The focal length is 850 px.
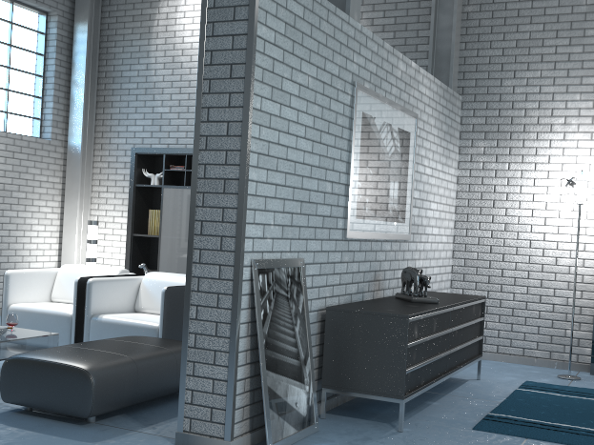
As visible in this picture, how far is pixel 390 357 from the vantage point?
4.97m

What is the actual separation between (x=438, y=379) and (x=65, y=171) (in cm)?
588

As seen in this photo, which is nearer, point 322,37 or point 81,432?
point 81,432

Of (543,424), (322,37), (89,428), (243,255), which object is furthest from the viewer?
(543,424)

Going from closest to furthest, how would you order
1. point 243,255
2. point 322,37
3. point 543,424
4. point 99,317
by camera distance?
point 243,255 < point 322,37 < point 543,424 < point 99,317

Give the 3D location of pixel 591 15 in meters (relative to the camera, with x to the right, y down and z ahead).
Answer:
(2.64, -1.86, 7.88)

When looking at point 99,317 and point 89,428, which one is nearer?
point 89,428

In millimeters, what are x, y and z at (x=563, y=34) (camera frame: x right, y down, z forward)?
(2423, -1717, 7973)

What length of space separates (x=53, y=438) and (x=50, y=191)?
5900mm

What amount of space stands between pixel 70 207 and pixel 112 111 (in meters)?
1.25

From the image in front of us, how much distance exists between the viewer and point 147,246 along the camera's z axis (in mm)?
9364

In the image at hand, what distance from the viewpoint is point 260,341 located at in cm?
426

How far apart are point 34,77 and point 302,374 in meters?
6.35

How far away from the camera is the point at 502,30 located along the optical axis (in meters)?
8.18

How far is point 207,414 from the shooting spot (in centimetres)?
422

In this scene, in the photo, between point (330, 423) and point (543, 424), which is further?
point (543, 424)

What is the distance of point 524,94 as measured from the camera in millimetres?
8082

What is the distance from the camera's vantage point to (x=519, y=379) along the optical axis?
7124mm

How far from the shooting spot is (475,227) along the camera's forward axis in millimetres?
8225

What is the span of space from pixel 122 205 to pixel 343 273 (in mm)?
4939

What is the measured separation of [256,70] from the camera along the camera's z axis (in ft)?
13.9

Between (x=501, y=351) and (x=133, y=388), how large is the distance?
4.36 meters

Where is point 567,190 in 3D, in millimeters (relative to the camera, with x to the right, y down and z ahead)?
(2281, -272, 7352)
